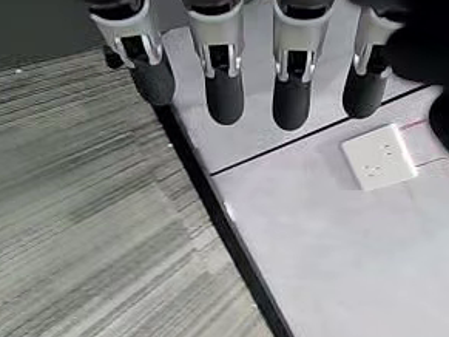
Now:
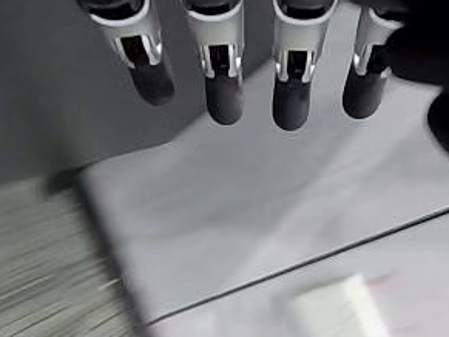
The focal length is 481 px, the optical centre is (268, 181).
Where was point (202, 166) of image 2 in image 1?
hidden
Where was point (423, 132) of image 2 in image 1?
out of view
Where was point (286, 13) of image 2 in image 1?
on the gripper
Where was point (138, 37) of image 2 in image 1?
on the gripper
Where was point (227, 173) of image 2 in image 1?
hidden
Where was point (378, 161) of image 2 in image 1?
hidden
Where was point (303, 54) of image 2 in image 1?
on the gripper
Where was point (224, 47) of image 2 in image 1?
on the gripper
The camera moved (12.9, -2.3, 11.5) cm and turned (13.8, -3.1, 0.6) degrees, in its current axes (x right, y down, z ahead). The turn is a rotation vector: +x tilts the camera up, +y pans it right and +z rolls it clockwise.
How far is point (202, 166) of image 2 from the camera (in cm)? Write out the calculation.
Same point in image 1: hidden, so can't triangulate
Estimated depth ≈ 67.1 cm
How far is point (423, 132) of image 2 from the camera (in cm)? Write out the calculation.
Same point in image 1: out of view, so can't triangulate
Estimated depth ≈ 48.1 cm
